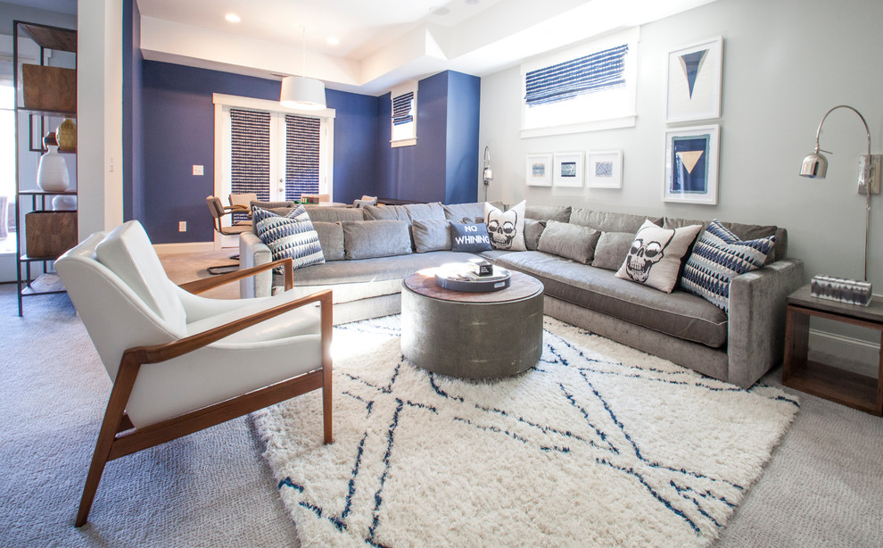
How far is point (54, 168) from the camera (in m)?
3.527
